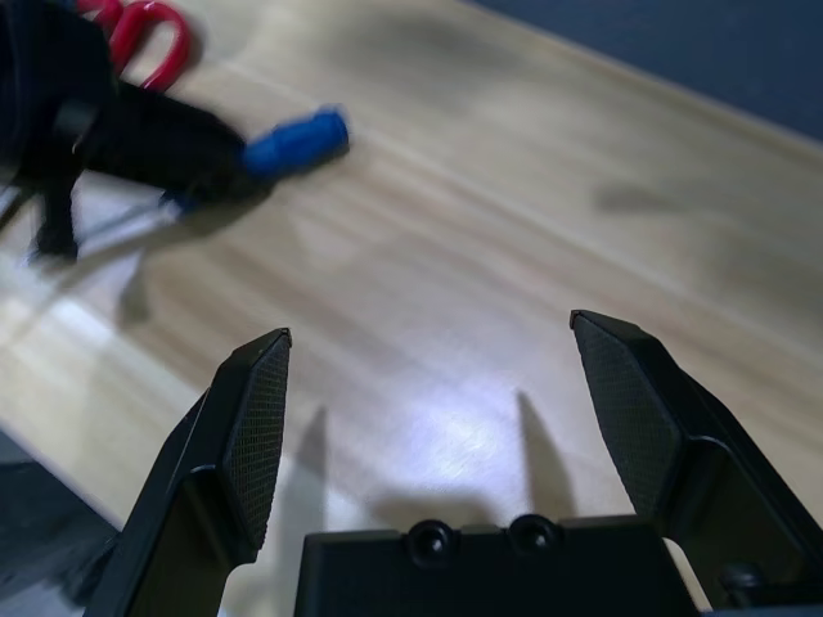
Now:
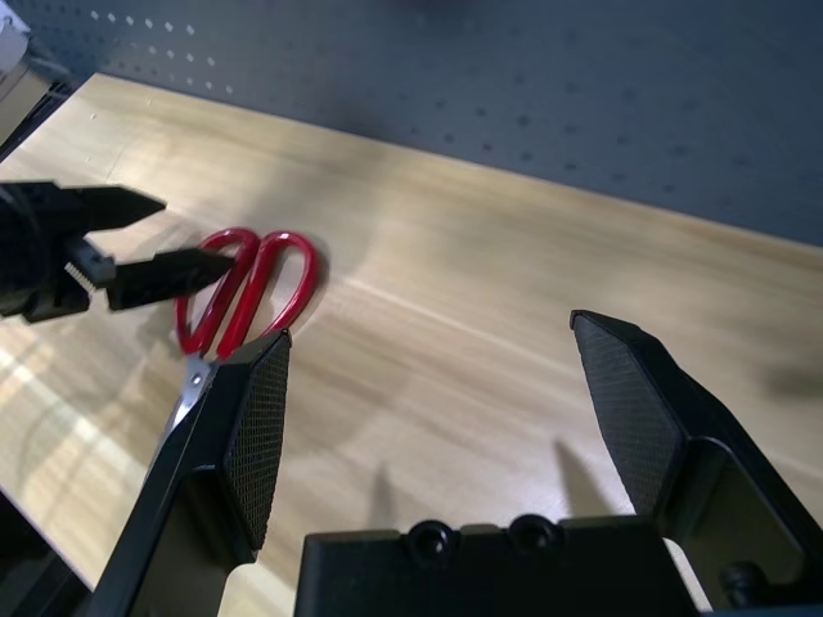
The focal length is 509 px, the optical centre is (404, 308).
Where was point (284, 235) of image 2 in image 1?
[154, 5]
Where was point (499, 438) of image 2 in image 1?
[355, 216]
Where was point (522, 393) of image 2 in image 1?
[384, 180]
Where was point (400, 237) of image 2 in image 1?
[285, 27]
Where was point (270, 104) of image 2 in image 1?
out of view
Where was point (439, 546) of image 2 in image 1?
on the gripper
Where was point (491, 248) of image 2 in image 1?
[378, 50]
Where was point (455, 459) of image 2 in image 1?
[309, 230]
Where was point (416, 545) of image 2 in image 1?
on the gripper
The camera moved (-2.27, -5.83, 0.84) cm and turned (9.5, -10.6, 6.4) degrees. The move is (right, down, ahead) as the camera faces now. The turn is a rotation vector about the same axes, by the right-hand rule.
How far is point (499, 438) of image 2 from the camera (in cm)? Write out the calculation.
In image 1: (355, 216)
Lens distortion: small
Without the rotation = (355, 216) rotated by (-9.5, 10.6, -6.4) degrees = (444, 302)
Shift in y = 302 - 438 = -136 px
Pixels from centre = 302 - 308 = -6 px
Depth = (focal length × move down - pixels from centre × move ahead) / shift = (509 × (-5.83) - (-6) × 0.84) / (-136) = (-2967.47 - (-5.04)) / (-136) = -2962.43 / (-136) = 21.8 cm
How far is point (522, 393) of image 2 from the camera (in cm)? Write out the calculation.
In image 1: (384, 180)
Lens distortion: small
Without the rotation = (384, 180) rotated by (-9.5, 10.6, -6.4) degrees = (469, 264)
Shift in y = 264 - 393 = -129 px
Pixels from centre = 264 - 308 = -44 px
Depth = (focal length × move down - pixels from centre × move ahead) / shift = (509 × (-5.83) - (-44) × 0.84) / (-129) = (-2967.47 - (-36.96)) / (-129) = -2930.51 / (-129) = 22.7 cm
